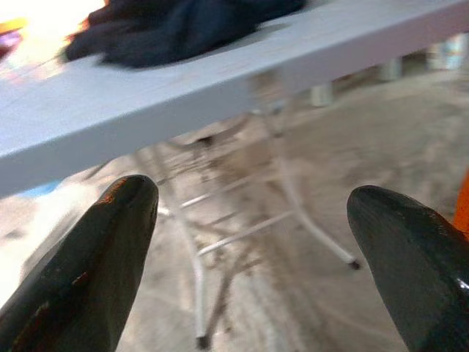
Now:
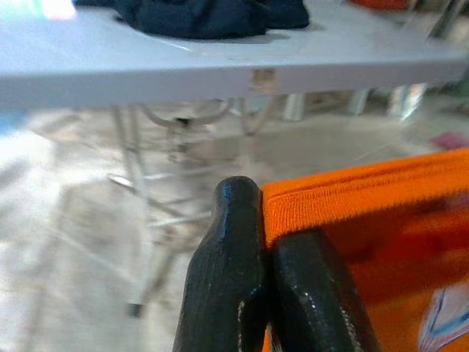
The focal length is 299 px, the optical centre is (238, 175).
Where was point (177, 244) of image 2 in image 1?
[230, 265]
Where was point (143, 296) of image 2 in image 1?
[206, 326]
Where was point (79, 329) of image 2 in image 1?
out of view
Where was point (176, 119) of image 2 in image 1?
[198, 141]
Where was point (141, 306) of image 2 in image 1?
[206, 337]
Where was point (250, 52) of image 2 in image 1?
[244, 57]
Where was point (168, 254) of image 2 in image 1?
[223, 276]
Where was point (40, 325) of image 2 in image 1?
out of view
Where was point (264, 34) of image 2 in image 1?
[257, 30]
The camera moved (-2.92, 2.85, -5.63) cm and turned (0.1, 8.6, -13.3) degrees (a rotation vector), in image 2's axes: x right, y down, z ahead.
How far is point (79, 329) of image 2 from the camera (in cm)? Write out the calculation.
In image 1: out of view, so can't triangulate
Depth by eye ≈ 80.9 cm
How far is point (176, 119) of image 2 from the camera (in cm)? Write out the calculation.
In image 1: (198, 141)
Lens distortion: small
With the camera's turn undone = (198, 141) rotated by (-0.1, -8.6, 13.3) degrees = (161, 127)
Parallax in x = 161 - 176 = -15 px
Pixels from centre = 161 - 238 = -77 px
Depth = (focal length * move right - pixels from centre * move ahead) / parallax = (299 * (-2.92) - (-77) * (-5.63)) / (-15) = (-873.08 - 433.51) / (-15) = -1306.59 / (-15) = 87.1 cm
